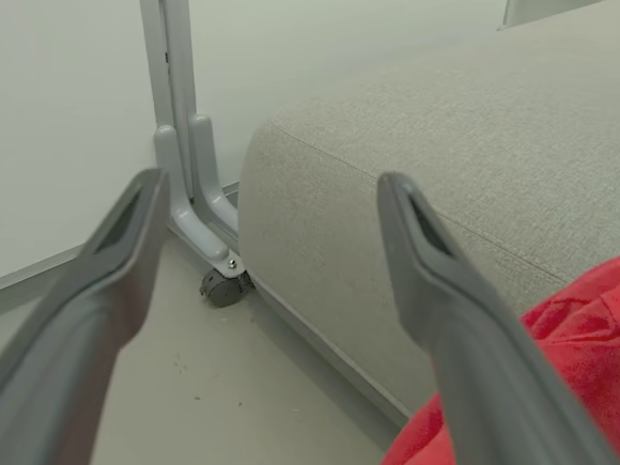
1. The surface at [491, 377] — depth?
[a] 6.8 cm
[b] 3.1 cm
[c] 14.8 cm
[a]
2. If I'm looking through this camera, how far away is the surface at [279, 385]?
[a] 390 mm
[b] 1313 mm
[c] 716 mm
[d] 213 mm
[c]
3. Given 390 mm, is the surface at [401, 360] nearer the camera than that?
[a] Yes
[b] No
[b]
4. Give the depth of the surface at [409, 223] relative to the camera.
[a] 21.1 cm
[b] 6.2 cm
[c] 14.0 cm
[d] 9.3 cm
[d]
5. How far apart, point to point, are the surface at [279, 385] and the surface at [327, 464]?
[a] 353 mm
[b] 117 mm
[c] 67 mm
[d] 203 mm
[b]
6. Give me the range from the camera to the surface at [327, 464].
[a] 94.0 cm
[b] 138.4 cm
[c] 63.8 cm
[c]
